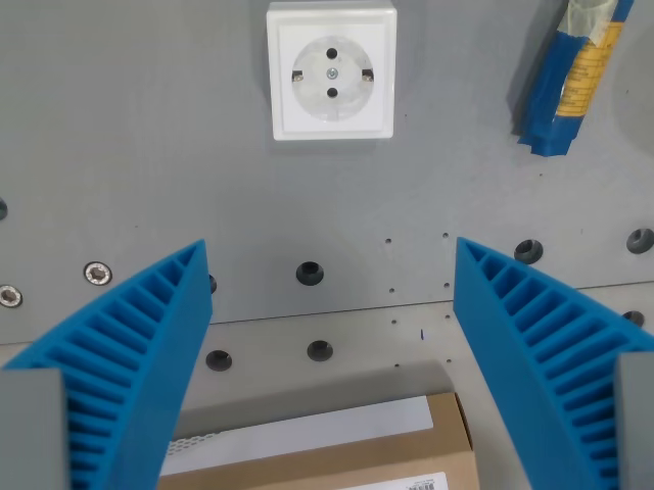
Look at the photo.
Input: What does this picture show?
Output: It shows a grey surface with holes in it, seen between two blue ribbed gripper fingers, with a white power socket, a blue wrapped item and a cardboard box on it.
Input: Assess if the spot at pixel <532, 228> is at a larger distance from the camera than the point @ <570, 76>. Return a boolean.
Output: true
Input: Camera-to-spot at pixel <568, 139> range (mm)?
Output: ~338 mm
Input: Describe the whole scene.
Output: Two blue ribbed gripper fingers reach in from the lower left and lower right over a grey surface dotted with round holes. A white power socket sits near the top, and a long blue item with a yellow label lies at the upper right. Part of a brown cardboard box with white areas on it is visible at the bottom.
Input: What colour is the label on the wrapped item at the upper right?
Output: The label is yellow.
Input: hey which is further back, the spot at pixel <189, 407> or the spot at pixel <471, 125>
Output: the spot at pixel <189, 407>
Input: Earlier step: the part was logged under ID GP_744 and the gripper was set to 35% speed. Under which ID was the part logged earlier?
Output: The part was logged under ID GP_744.
